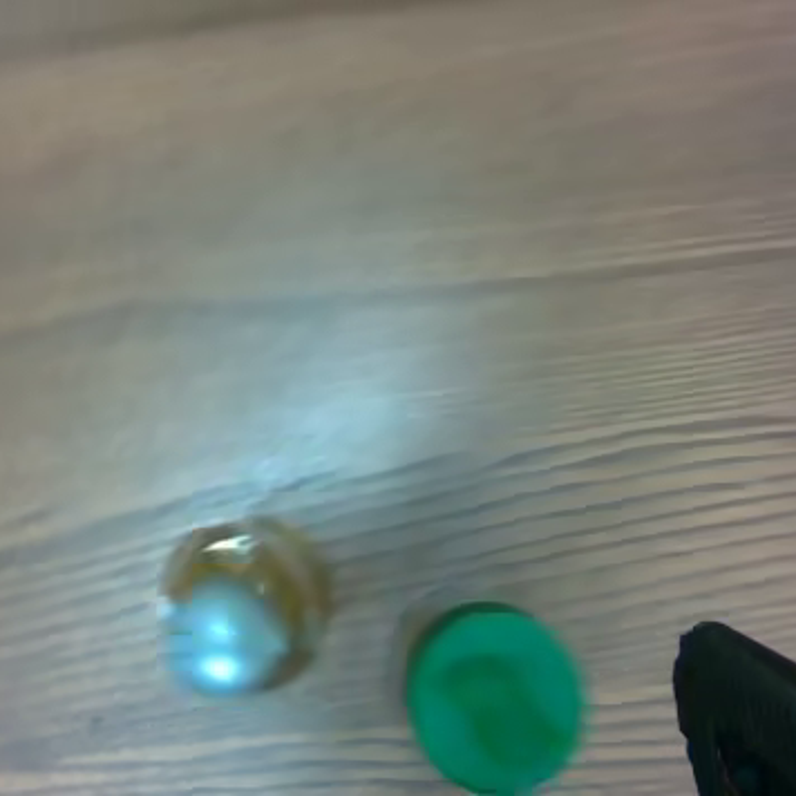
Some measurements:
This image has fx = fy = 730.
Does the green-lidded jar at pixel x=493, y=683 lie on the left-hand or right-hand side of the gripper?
From what I can see, right.

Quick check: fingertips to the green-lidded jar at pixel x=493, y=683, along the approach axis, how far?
The green-lidded jar at pixel x=493, y=683 is 126 millimetres ahead.

